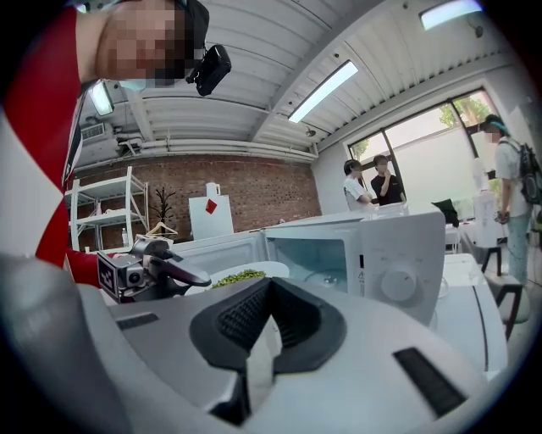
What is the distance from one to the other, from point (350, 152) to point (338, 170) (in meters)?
0.521

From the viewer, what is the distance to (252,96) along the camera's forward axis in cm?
134.5

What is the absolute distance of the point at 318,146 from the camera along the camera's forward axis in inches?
108.35

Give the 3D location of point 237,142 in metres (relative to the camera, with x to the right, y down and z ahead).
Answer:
(-0.620, -1.332, 2.174)

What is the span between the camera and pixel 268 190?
270.1 cm

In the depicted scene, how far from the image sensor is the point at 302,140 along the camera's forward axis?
249.8cm

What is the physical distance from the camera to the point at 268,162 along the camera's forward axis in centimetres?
287.7

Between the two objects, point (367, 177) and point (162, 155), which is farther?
point (367, 177)

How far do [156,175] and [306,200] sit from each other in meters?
3.208

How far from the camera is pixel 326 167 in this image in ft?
9.953

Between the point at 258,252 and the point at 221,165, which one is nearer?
the point at 258,252

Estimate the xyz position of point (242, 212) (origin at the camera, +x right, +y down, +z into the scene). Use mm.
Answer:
(-520, -31, 2333)

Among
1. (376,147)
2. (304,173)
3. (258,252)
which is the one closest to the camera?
(258,252)

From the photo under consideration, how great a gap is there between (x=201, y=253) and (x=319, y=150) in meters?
3.303

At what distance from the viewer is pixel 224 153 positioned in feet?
6.969

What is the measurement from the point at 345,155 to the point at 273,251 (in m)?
3.110

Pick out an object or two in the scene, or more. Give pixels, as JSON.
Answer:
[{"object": "peas", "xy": [239, 275]}, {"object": "plate", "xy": [268, 269]}]

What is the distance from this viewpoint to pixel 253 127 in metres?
1.970
